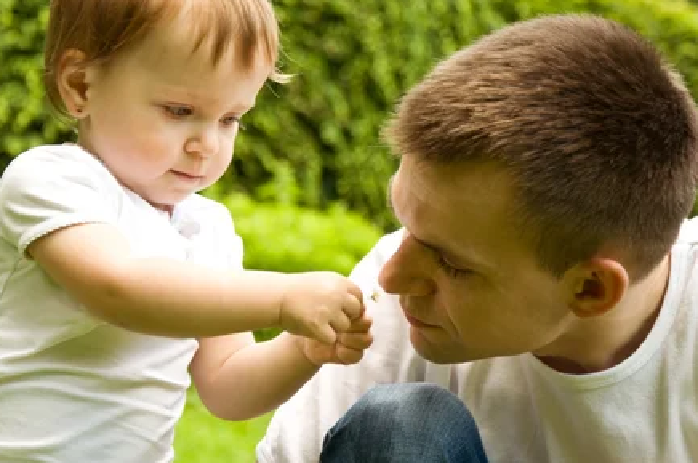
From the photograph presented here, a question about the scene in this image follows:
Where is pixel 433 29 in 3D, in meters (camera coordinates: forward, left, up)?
(8.70, -0.58, 1.38)

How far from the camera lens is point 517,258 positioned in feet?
7.91

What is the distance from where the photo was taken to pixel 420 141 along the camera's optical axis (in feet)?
7.96

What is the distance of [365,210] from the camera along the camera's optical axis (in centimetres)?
830

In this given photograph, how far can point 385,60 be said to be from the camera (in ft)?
26.7

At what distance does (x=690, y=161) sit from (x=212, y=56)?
0.95m

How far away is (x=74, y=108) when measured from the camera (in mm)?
2528

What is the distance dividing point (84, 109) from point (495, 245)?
85 centimetres

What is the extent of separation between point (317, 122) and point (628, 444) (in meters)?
5.56

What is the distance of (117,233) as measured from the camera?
231 cm

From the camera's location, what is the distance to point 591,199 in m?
2.39

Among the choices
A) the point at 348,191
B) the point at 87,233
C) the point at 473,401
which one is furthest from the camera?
the point at 348,191

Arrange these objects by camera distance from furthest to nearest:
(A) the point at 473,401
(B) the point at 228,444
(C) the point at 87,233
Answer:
(B) the point at 228,444
(A) the point at 473,401
(C) the point at 87,233

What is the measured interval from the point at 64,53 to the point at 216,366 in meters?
0.71

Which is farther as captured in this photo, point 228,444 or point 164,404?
point 228,444

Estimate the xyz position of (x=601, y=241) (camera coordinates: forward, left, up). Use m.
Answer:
(2.42, -0.48, -0.02)

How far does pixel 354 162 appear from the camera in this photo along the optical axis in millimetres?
8097

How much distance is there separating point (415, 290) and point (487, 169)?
0.28 meters

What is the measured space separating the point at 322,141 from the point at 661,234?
5.62 meters

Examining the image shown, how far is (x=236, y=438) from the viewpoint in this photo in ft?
16.5

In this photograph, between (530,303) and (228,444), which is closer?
(530,303)

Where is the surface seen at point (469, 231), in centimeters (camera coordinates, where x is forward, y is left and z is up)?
(239, -23, 0)

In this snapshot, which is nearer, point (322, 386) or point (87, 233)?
point (87, 233)
